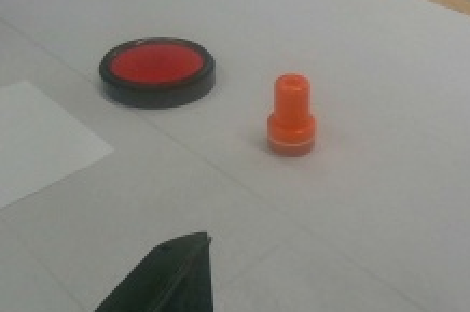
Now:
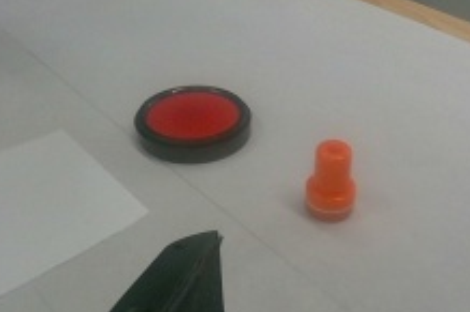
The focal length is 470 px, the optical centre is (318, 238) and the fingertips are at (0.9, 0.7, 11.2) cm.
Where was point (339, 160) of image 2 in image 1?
[297, 92]
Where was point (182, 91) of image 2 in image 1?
[146, 42]
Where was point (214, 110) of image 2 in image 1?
[178, 59]
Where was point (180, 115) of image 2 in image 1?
[143, 63]
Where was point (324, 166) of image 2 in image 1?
[282, 100]
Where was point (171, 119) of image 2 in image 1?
[135, 66]
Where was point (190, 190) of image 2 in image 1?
[155, 131]
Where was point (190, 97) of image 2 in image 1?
[154, 48]
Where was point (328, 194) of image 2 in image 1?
[289, 128]
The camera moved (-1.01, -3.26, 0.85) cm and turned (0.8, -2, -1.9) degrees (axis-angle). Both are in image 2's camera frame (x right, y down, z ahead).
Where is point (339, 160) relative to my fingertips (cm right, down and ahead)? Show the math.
In image 1: (297, 92)
Lens distortion: small
Without the rotation = (297, 92) rotated by (-0.8, 2, 1.9) degrees = (318, 99)
Parallax in y = 99 - 160 = -61 px
Pixels from centre = 99 - 238 = -139 px
Depth = (focal length * move down - pixels from centre * move ahead) / parallax = (470 * (-3.26) - (-139) * 0.85) / (-61) = (-1532.2 - (-118.15)) / (-61) = -1414.05 / (-61) = 23.2 cm
Right of the camera = (x - centre x) * depth / focal length = (339 - 318) * 23.2 / 470 = 1.0 cm
Down from the camera = (y - centre y) * depth / focal length = (160 - 238) * 23.2 / 470 = -3.9 cm
From the fingertips = (right, down, depth) - fingertips = (1.0, -3.9, 23.2) - (0.9, 0.7, 11.2) = (0.1, -4.6, 12.0) cm
Would closing now pinch that exact spot? no
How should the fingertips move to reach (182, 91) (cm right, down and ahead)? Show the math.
In image 1: (146, 42)
Lens distortion: small
Without the rotation = (146, 42) rotated by (-0.8, 2, 1.9) degrees = (172, 47)
Parallax in y = 47 - 91 = -44 px
Pixels from centre = 47 - 238 = -191 px
Depth = (focal length * move down - pixels from centre * move ahead) / parallax = (470 * (-3.26) - (-191) * 0.85) / (-44) = (-1532.2 - (-162.35)) / (-44) = -1369.85 / (-44) = 31.1 cm
Right of the camera = (x - centre x) * depth / focal length = (182 - 318) * 31.1 / 470 = -9.0 cm
Down from the camera = (y - centre y) * depth / focal length = (91 - 238) * 31.1 / 470 = -9.7 cm
From the fingertips = (right, down, depth) - fingertips = (-9.0, -9.7, 31.1) - (0.9, 0.7, 11.2) = (-9.9, -10.4, 19.9) cm
Would closing now pinch that exact spot? no
